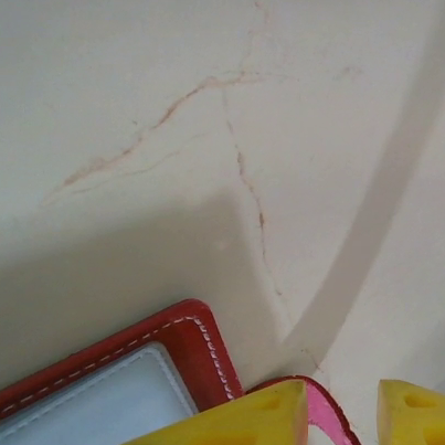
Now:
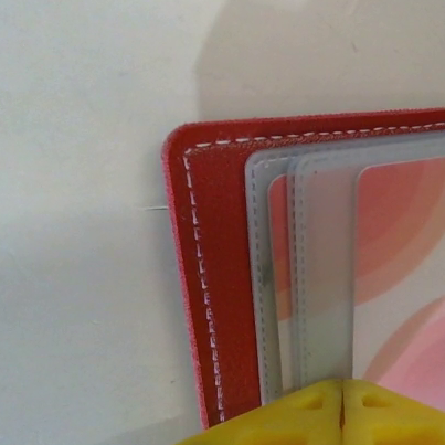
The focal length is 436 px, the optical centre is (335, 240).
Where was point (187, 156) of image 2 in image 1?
moved
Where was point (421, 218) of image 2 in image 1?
out of view
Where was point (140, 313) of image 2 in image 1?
out of view
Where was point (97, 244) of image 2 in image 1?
out of view
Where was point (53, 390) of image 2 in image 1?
out of view
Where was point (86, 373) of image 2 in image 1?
out of view
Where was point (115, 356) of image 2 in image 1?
out of view
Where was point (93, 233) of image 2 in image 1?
out of view
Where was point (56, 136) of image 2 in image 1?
out of view
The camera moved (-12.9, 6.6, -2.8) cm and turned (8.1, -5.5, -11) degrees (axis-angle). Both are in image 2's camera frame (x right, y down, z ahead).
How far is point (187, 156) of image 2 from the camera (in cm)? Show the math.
In image 1: it moved, so can't triangulate
Depth ≈ 6.8 cm
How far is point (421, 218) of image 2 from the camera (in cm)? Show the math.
In image 1: out of view, so can't triangulate
Depth ≈ 8.9 cm
